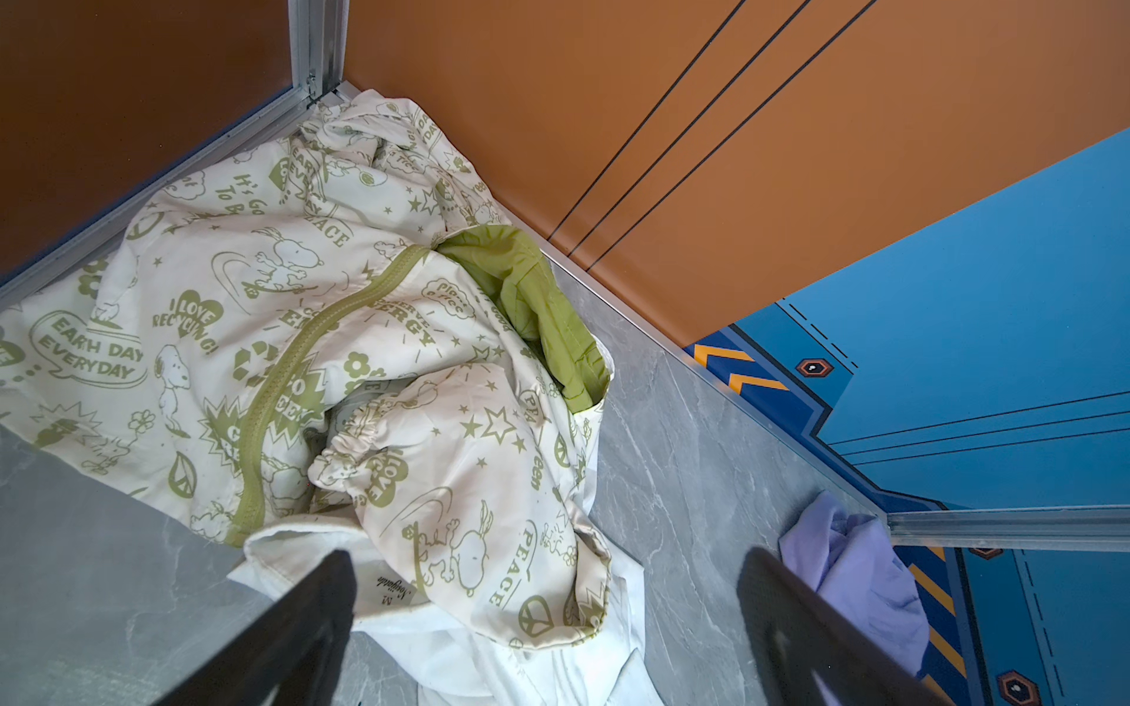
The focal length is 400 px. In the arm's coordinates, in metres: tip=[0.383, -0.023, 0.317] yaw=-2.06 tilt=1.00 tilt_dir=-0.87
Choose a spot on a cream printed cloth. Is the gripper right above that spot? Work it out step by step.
Cream printed cloth: pixel (272, 317)
Where the gripper would land: (396, 558)
Error right in the image ~ -0.099 m
Error up in the image ~ 0.143 m
Image right, in the arm's axes = (cos(yaw), sin(yaw)) = (cos(-2.06), sin(-2.06)) = (-0.470, -0.883)
Image up, in the arm's axes = (-sin(yaw), cos(yaw)) = (0.883, -0.470)
Move = error right * image right + error up * image up = -0.099 * (-0.470, -0.883) + 0.143 * (0.883, -0.470) = (0.173, 0.020) m
New position = tip + move = (0.383, -0.023) + (0.173, 0.020) = (0.556, -0.003) m
Distance to move = sqrt(0.173**2 + 0.020**2) = 0.174 m
Lined up (within 0.02 m)? 0.174 >= 0.02, so no
